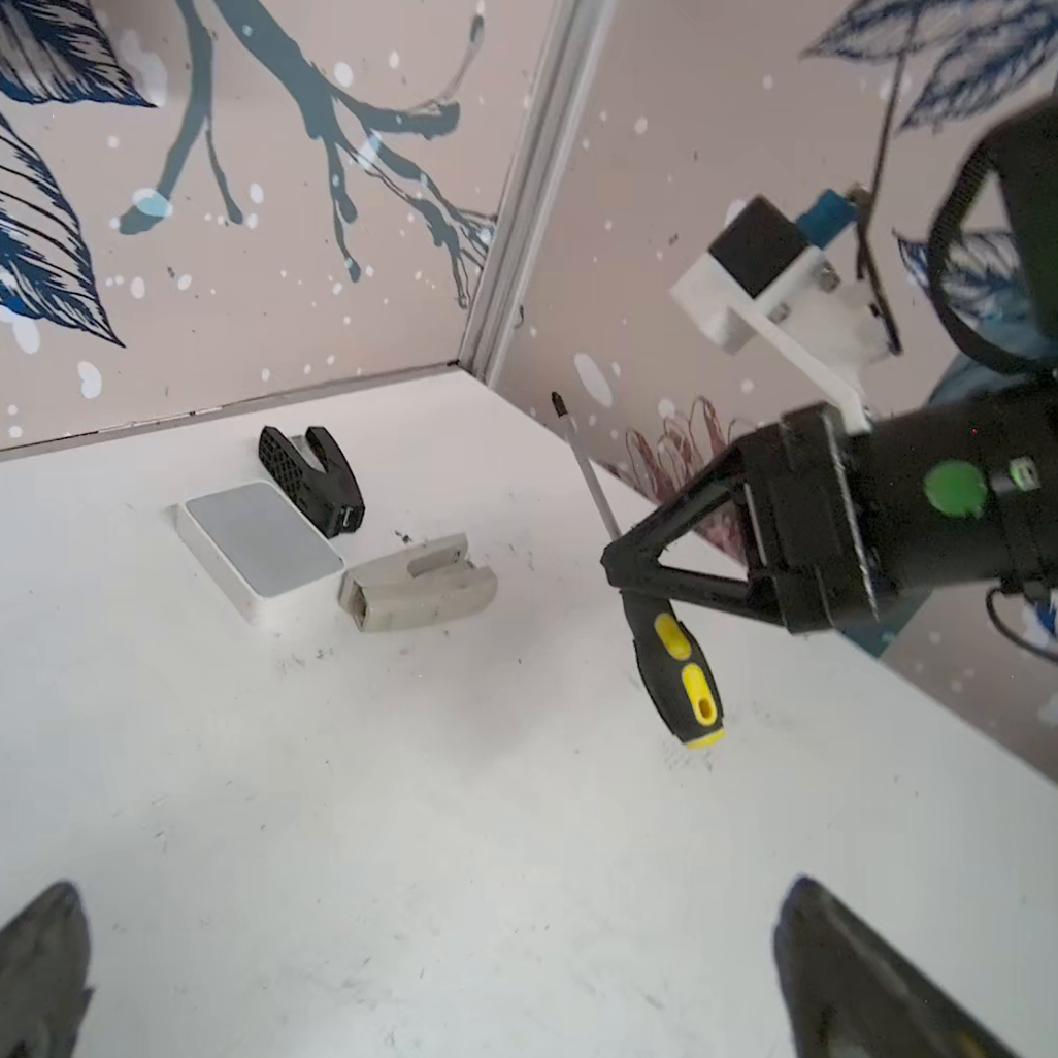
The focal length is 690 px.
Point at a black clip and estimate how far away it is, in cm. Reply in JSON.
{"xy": [325, 495], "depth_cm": 49.1}
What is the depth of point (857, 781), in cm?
45.2
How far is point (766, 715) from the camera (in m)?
0.48
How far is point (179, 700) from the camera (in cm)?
36.7
